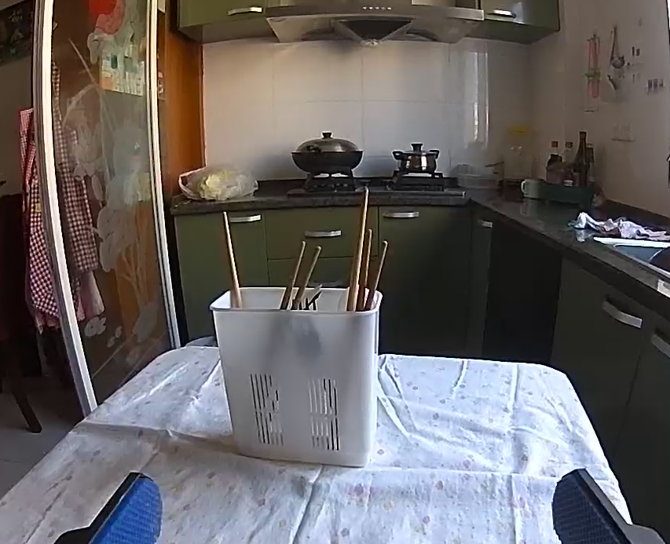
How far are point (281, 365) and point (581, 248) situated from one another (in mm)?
868

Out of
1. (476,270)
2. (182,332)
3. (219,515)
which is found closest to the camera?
(219,515)

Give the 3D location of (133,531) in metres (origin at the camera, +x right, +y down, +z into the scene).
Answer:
(-0.046, 0.056, 0.090)

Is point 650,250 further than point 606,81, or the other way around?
point 606,81

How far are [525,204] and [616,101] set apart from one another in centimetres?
61.2

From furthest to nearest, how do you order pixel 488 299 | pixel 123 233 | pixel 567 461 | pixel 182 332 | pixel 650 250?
pixel 182 332, pixel 488 299, pixel 123 233, pixel 650 250, pixel 567 461

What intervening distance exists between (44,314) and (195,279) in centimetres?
73.1

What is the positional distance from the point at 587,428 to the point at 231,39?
8.114 ft

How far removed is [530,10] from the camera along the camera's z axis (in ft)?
6.296

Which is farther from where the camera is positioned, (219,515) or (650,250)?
(650,250)

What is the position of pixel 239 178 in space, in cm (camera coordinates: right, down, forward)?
(-42.2, -42.4, 211.7)

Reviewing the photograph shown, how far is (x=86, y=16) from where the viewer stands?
123.4 centimetres

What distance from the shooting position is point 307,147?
215.8cm

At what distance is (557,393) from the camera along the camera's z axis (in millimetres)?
547

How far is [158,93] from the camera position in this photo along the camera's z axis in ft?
6.191

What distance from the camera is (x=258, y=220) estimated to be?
6.663 feet

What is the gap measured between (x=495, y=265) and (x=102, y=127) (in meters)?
1.451

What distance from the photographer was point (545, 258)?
1239 millimetres

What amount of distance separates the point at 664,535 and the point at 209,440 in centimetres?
75.3

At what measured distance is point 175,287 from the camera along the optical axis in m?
2.089

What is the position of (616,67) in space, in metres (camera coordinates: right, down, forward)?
(1.118, -0.884, 1.607)

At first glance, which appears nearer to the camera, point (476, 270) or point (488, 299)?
point (488, 299)

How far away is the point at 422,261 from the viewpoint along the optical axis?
207.0cm
